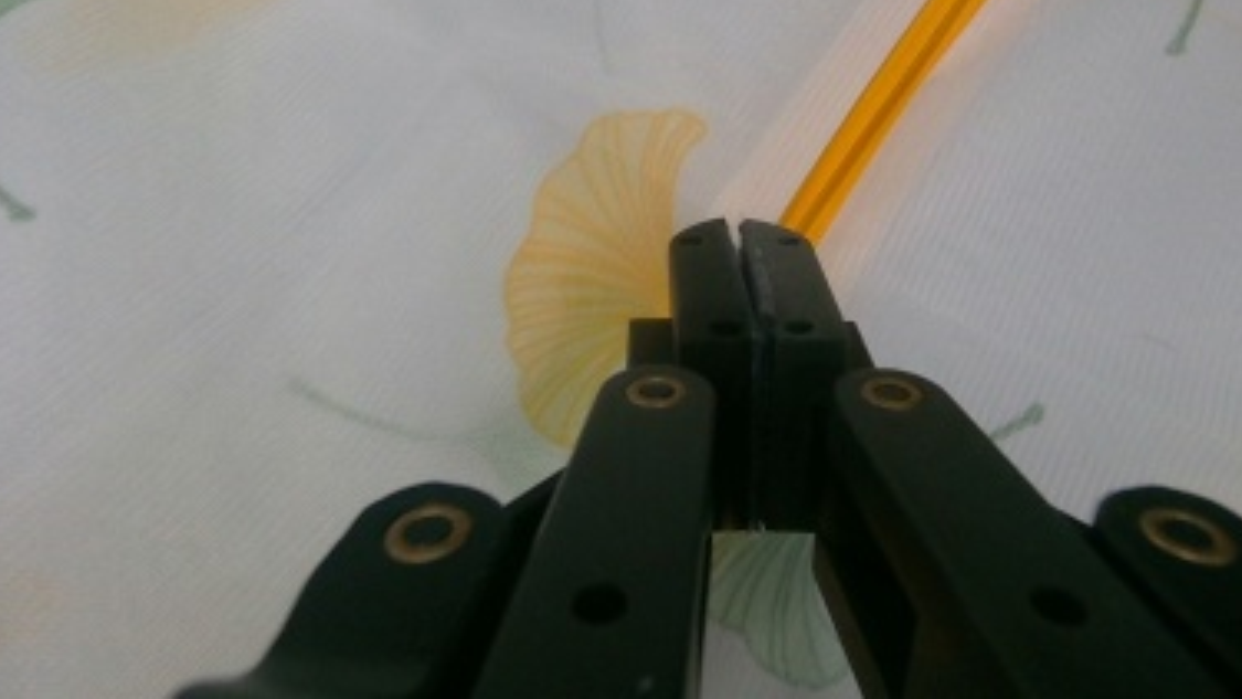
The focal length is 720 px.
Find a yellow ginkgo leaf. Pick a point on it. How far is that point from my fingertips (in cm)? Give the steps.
Where the fingertips would meet: pixel (750, 314), depth ≈ 11.2 cm
Yellow ginkgo leaf: pixel (584, 276), depth ≈ 11.9 cm
Forward = object depth − fingertip depth = 11.9 − 11.2 = 0.7 cm
Right of the fingertips ≈ -2.7 cm
Down from the fingertips ≈ -0.6 cm
Distance = √(forward² + right² + down²) = √(0.7² + (-2.7)² + (-0.6)²) = 2.9 cm
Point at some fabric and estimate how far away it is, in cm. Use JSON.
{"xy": [372, 124], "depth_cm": 12.5}
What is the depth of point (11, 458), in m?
0.106
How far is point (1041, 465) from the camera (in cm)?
11.5
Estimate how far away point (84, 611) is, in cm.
10.2
